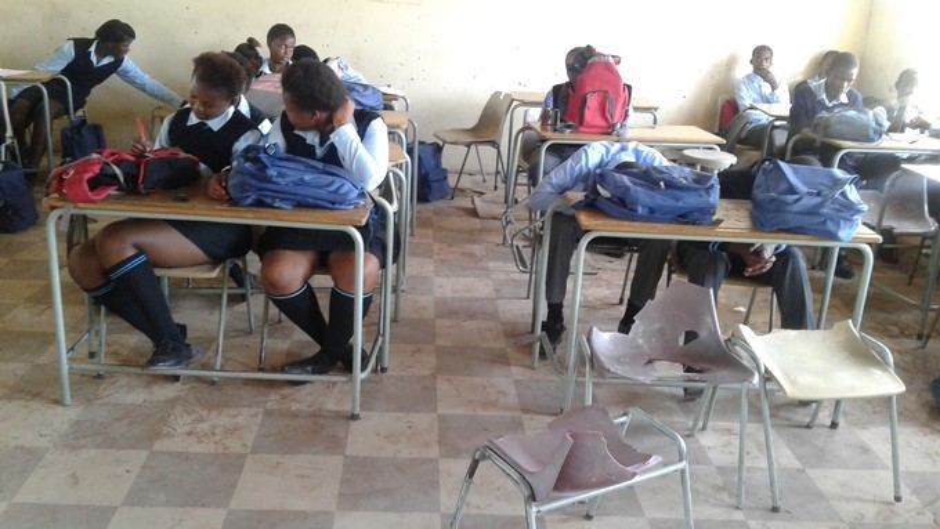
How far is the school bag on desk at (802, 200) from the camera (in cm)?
250.6
